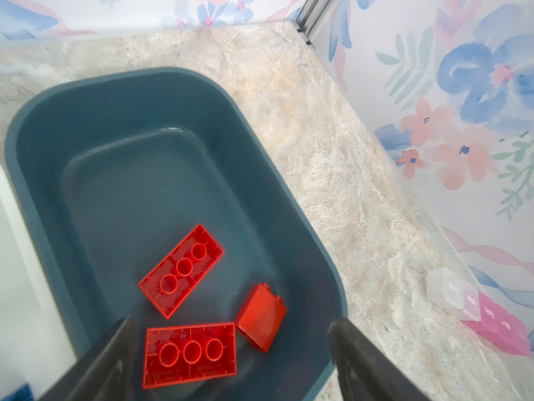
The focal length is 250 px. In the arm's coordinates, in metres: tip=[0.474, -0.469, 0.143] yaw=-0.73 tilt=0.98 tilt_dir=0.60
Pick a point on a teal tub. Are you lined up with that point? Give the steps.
Teal tub: pixel (131, 115)
Going straight down, the gripper lands at: (183, 329)
Error right in the image ≈ -0.061 m
Error up in the image ≈ 0.156 m
Image right, in the arm's axes = (cos(yaw), sin(yaw)) = (cos(-0.73), sin(-0.73)) = (0.745, -0.667)
Image up, in the arm's axes = (-sin(yaw), cos(yaw)) = (0.667, 0.745)
Move = error right · image right + error up · image up = -0.061 · (0.745, -0.667) + 0.156 · (0.667, 0.745) = (0.059, 0.157) m
Goal = tip + move = (0.474, -0.469) + (0.059, 0.157) = (0.533, -0.312) m
Length of the move = √(0.059² + 0.157²) = 0.168 m
Lined up (within 0.02 m)? 0.168 ≥ 0.02, so no
